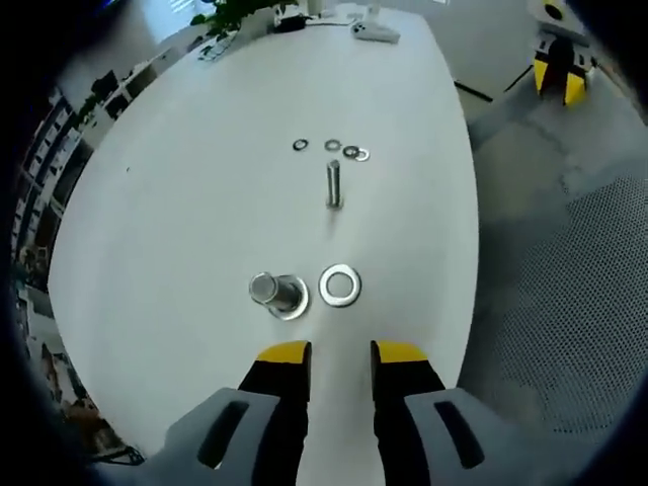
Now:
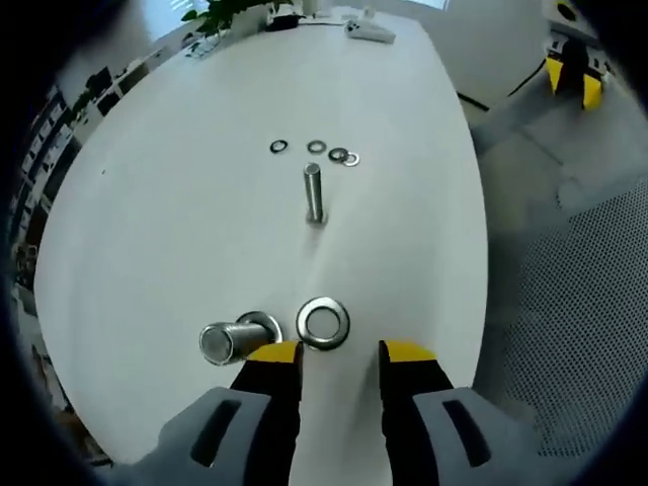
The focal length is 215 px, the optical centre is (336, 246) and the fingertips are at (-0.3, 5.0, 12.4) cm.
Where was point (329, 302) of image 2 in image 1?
[344, 268]
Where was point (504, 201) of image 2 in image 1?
[498, 191]
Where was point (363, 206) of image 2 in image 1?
[373, 193]
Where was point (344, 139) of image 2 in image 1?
[355, 137]
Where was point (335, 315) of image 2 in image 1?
[350, 279]
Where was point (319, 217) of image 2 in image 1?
[337, 201]
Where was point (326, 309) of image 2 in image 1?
[342, 274]
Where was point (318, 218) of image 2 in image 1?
[336, 202]
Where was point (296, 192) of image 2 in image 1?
[317, 183]
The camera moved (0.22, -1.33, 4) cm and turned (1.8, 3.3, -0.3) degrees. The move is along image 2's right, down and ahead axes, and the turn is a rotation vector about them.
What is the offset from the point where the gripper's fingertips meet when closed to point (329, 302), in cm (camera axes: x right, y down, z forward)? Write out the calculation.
In image 1: (344, 268)
Lens distortion: small
Without the rotation = (344, 268) rotated by (-1.8, -3.3, 0.3) degrees = (331, 275)
Disparity in y = 275 − 302 = -27 px
Pixels from centre = 275 − 246 = 29 px
Depth = (focal length × move down − pixels from centre × move ahead) ÷ disparity = (215 × (-1.33) − 29 × 4) ÷ (-27) = (-285.95 − 116) ÷ (-27) = -401.95 ÷ (-27) = 14.9 cm
Right of the camera = (x − centre x) × depth ÷ focal length = (329 − 336) × 14.9 ÷ 215 = -0.5 cm
Down from the camera = (y − centre y) × depth ÷ focal length = (302 − 246) × 14.9 ÷ 215 = 3.9 cm
Offset = (right, down, depth) − fingertips = (-0.5, 3.9, 14.9) − (-0.3, 5.0, 12.4) = (-0.2, -1.1, 2.5) cm
Would closing now pinch that exact spot? no
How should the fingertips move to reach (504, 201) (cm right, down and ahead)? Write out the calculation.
In image 1: (498, 191)
Lens distortion: large, but it mostly cancels out here
Without the rotation = (498, 191) rotated by (-1.8, -3.3, 0.3) degrees = (479, 201)
Disparity in x = 479 − 504 = -25 px
Pixels from centre = 479 − 336 = 143 px
Depth = (focal length × move right − pixels from centre × move ahead) ÷ disparity = (215 × 0.22 − 143 × 4) ÷ (-25) = (47.3 − 572) ÷ (-25) = -524.7 ÷ (-25) = 21.0 cm
Right of the camera ≈ 21.7 cm
Down from the camera ≈ -5.8 cm
Offset = (right, down, depth) − fingertips = (21.7, -5.8, 21.0) − (-0.3, 5.0, 12.4) = (22.0, -10.8, 8.6) cm
Would closing now pinch that exact spot? no
